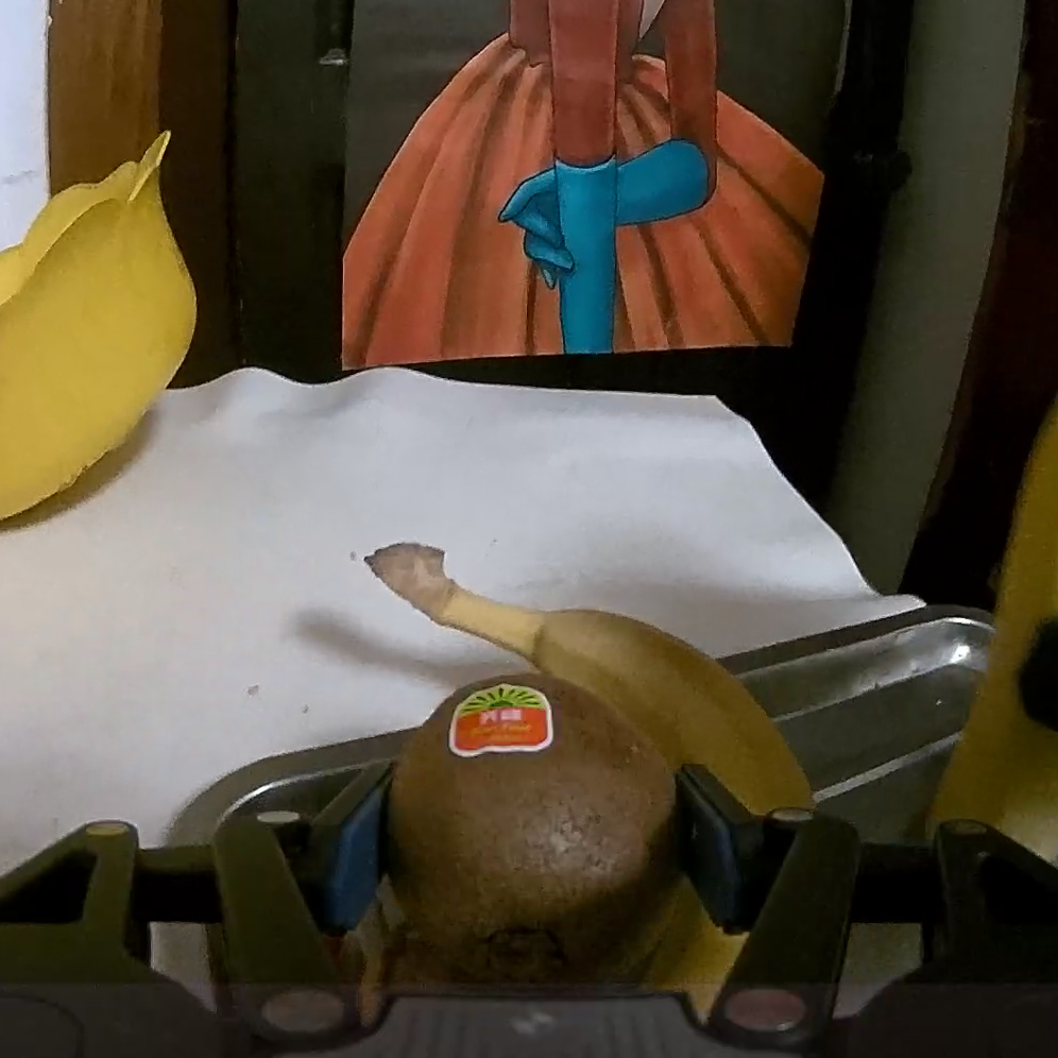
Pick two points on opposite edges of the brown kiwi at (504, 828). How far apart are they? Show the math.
Physical size ≈ 4.7 cm
Endpoints: (388, 828), (672, 828)
Size in the image = 672 - 388 = 284 px
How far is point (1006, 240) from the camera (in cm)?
72.9
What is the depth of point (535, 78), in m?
0.651
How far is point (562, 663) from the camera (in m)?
0.206
